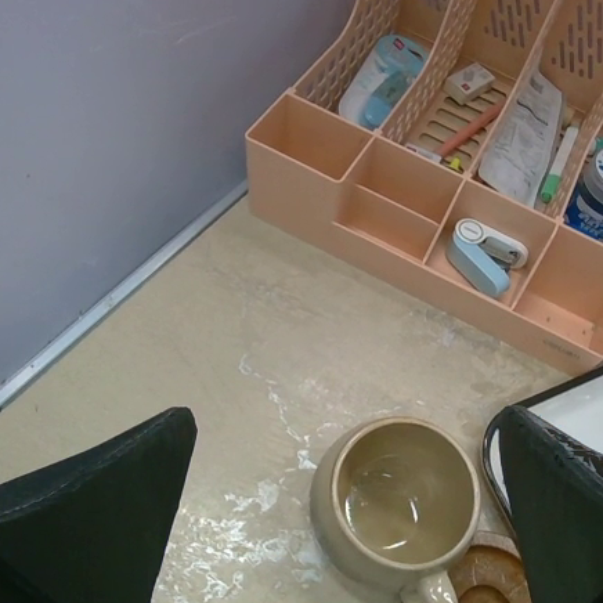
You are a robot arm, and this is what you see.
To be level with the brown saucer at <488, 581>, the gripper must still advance 3.5 centimetres.
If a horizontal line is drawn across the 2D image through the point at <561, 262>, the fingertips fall below it.
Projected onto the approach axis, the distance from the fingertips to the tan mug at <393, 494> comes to 8.5 centimetres.
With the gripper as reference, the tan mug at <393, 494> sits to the right.
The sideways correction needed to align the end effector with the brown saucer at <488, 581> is 8.5 centimetres right.
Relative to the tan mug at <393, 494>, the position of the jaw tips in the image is higher.
